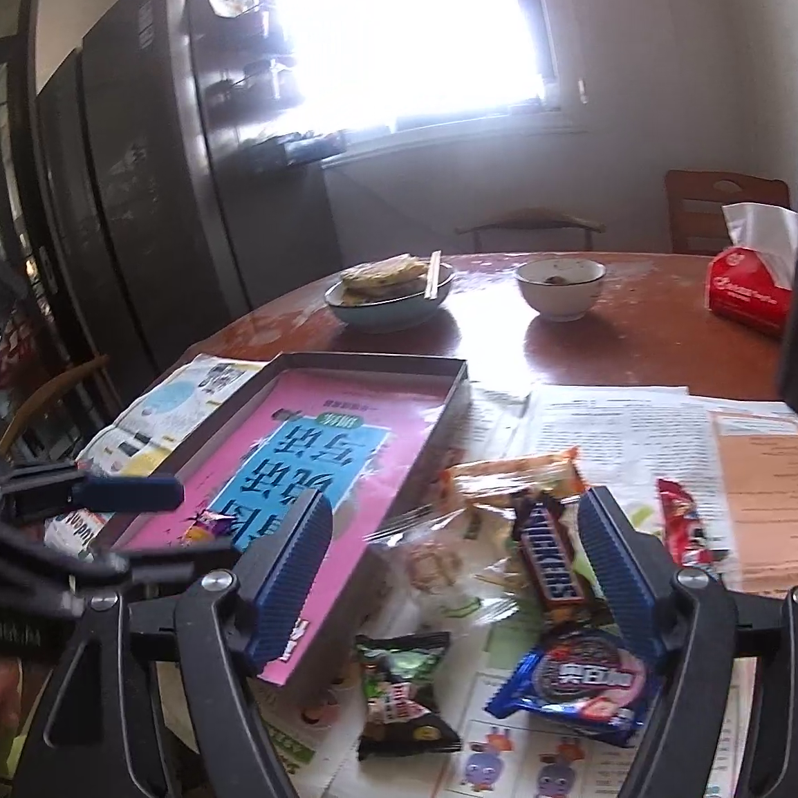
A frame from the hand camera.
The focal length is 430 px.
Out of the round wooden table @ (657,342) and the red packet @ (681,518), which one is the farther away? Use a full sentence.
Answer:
In this photo, of the round wooden table and the red packet @ (681,518), the more distant one is the round wooden table.
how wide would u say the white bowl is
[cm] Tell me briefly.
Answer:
The white bowl has a width of 9.9 cm.
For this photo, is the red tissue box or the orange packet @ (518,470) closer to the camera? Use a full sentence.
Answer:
Comparing the red tissue box with the orange packet @ (518,470), the nearer to the camera is the orange packet.
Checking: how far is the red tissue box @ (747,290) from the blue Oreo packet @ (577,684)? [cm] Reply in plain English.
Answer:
Straight-line distance, the red tissue box to the blue Oreo packet @ (577,684): 46.6 cm.
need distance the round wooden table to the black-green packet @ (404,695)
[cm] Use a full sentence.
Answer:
The distance separating the round wooden table and the black-green packet @ (404,695) is roughly 42.2 cm.
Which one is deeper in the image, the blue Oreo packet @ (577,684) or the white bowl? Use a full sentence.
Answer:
Looking at the white bowl and the blue Oreo packet @ (577,684), the one further back is the white bowl.
